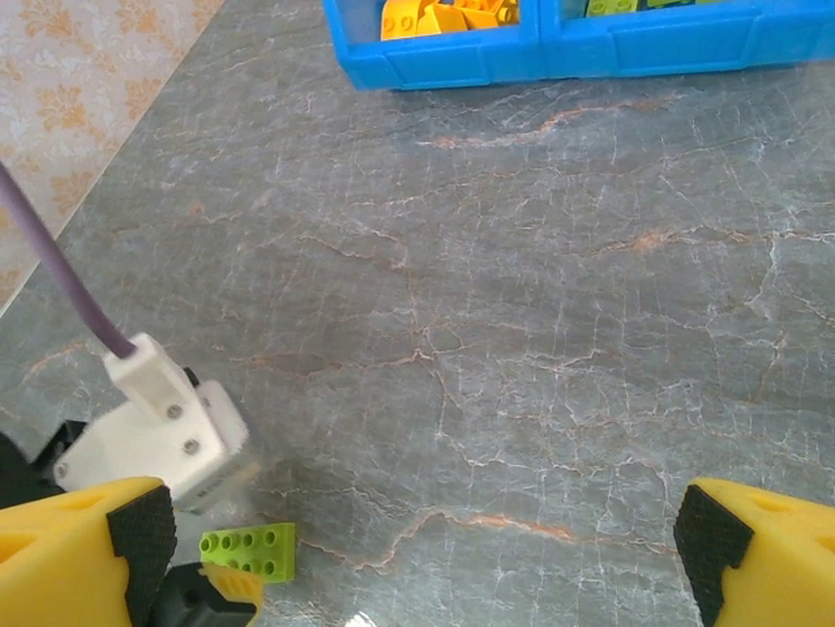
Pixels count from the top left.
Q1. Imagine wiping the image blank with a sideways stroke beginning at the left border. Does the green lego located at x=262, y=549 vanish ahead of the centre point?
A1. yes

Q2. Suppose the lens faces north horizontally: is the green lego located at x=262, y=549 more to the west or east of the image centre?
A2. west

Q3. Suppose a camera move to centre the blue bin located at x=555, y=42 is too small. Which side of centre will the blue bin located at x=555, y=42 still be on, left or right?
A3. right

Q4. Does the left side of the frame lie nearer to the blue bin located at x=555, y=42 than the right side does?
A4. no

